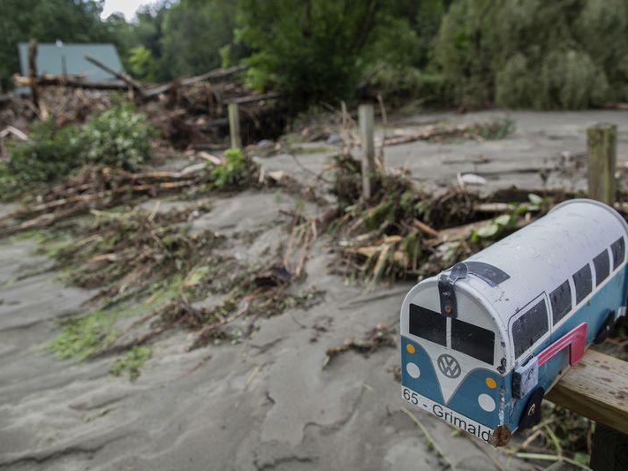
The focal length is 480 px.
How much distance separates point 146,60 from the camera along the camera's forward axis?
36160mm

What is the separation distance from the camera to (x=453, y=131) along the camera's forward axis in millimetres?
9430

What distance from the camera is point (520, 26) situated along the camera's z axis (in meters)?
12.5

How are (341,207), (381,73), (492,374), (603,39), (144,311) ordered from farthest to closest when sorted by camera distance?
(381,73)
(603,39)
(341,207)
(144,311)
(492,374)

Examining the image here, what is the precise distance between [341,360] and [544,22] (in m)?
12.2

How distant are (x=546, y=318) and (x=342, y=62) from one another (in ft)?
43.0

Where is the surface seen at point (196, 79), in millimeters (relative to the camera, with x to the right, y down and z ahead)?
(-3573, -4728, 14479)

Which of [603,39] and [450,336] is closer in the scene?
[450,336]

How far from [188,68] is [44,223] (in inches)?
1173

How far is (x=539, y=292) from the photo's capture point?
124cm

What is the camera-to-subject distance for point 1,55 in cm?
2962

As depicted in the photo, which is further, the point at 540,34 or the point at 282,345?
the point at 540,34

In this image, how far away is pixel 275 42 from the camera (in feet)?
42.8

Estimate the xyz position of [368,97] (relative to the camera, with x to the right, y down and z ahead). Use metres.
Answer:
(1.78, -4.47, 15.42)

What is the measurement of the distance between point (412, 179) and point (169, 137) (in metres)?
8.02

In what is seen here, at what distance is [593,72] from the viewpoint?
11.6 meters

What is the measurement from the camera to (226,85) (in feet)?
49.4

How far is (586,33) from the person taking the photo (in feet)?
38.5

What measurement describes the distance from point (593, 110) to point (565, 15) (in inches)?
104

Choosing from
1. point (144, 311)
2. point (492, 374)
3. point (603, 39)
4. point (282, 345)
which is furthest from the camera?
point (603, 39)

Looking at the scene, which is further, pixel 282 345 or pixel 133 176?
pixel 133 176

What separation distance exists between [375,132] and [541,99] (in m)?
4.83

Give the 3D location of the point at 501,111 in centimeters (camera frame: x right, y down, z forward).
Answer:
(514, -340, 1305)
